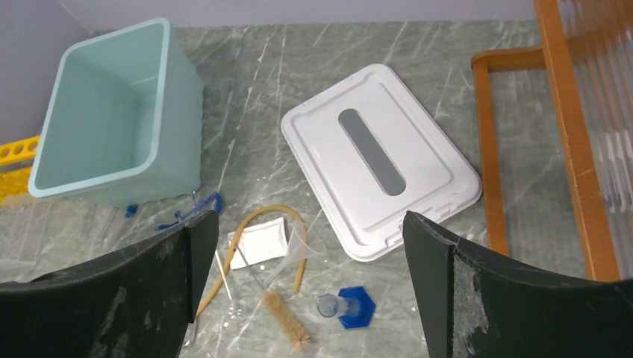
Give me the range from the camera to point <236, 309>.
0.473 meters

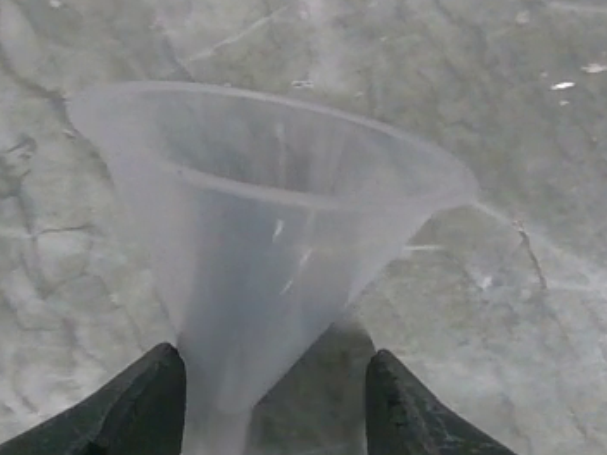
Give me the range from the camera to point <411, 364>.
0.150 meters

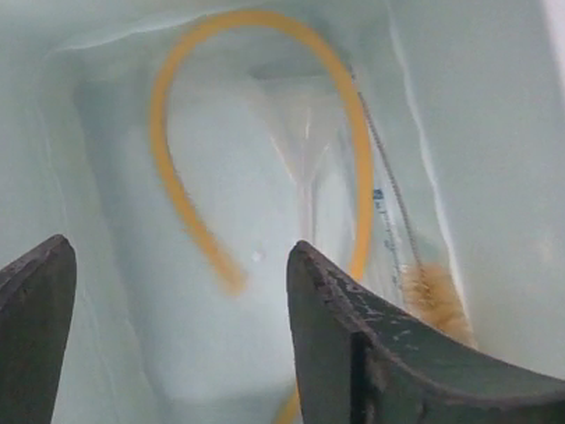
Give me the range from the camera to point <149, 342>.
0.329 meters

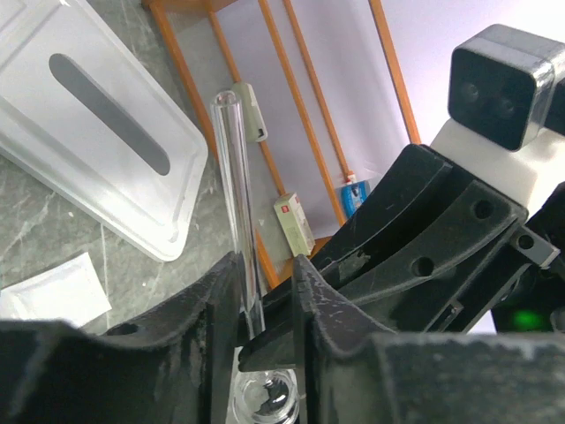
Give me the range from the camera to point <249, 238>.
0.130 meters

